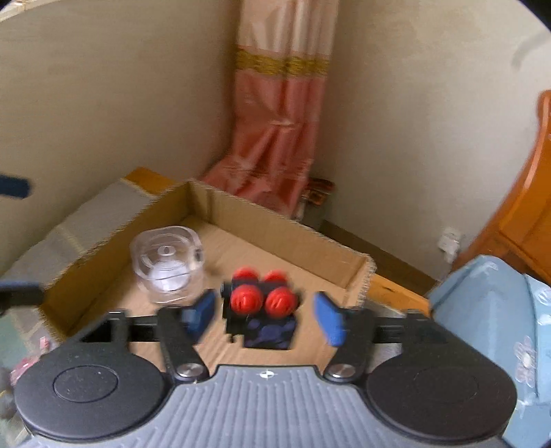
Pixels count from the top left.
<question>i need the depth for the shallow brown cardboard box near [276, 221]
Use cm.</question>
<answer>29.5</answer>
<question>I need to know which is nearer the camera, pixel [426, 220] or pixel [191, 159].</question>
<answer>pixel [191, 159]</answer>
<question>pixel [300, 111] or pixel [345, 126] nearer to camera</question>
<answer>pixel [300, 111]</answer>
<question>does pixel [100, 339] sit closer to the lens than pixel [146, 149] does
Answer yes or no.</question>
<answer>Yes.</answer>
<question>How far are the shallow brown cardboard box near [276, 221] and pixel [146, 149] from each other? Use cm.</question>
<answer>40.3</answer>
